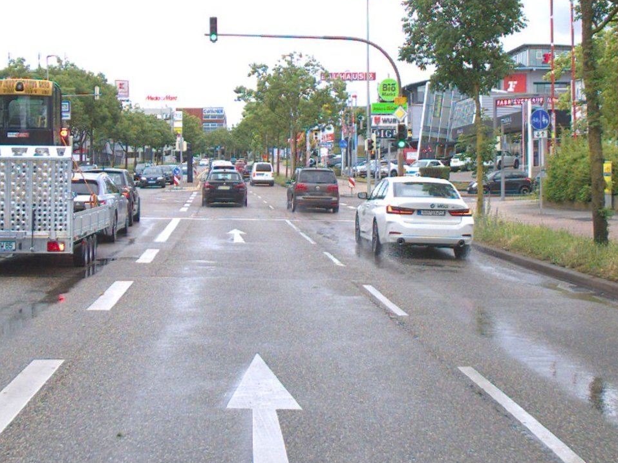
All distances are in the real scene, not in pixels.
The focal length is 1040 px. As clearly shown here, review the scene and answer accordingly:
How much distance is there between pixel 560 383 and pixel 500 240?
1418 centimetres

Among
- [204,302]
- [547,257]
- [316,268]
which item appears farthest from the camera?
[547,257]

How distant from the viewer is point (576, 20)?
17.5 m

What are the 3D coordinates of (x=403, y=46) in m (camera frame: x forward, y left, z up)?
(26.20, -2.39, 4.43)

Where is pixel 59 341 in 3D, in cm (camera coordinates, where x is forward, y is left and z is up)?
(928, 222, -94)

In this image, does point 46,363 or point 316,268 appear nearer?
point 46,363

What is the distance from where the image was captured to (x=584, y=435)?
6.35 meters

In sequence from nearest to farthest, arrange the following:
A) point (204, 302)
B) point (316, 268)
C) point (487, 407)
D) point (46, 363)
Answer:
point (487, 407)
point (46, 363)
point (204, 302)
point (316, 268)

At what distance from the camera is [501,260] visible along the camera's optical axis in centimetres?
1910

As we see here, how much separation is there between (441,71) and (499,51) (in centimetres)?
148

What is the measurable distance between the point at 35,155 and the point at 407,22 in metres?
14.6

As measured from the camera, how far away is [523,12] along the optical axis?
25639 millimetres

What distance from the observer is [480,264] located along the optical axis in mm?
18662

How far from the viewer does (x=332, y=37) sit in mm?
36593

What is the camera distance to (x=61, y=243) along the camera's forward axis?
48.4 feet

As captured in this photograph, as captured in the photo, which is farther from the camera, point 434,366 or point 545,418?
point 434,366

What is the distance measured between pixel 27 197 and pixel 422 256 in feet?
26.0

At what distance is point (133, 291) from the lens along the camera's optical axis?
43.1ft

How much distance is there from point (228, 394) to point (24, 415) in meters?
1.45

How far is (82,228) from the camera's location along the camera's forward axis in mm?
15450

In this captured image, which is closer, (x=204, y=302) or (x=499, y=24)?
(x=204, y=302)

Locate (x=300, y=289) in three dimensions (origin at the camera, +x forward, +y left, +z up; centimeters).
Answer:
(1366, 12, -71)

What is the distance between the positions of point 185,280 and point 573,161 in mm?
23303
